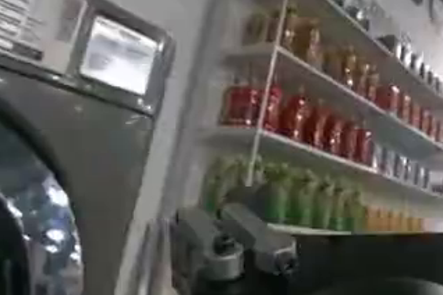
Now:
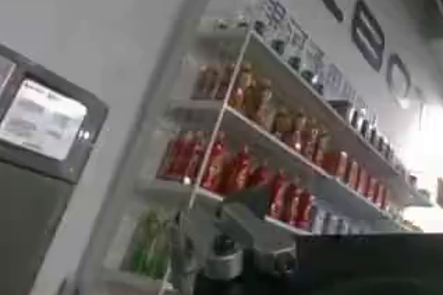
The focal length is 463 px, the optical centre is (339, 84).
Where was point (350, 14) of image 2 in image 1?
out of view
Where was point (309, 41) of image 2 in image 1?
out of view
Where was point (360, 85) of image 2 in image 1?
[403, 20]
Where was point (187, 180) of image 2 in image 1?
[249, 122]
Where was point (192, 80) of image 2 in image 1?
[240, 25]
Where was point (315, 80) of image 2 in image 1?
[360, 16]
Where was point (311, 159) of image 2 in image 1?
[364, 95]
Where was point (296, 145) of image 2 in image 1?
[348, 82]
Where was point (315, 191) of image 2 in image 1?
[370, 127]
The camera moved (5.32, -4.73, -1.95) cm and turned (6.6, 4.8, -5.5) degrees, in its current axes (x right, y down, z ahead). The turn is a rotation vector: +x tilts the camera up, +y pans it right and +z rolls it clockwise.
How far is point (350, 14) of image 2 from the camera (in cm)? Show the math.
Same point in image 1: out of view, so can't triangulate
Depth by eye ≈ 362.1 cm
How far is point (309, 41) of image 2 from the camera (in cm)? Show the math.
Same point in image 1: out of view, so can't triangulate
Depth by eye ≈ 305.8 cm
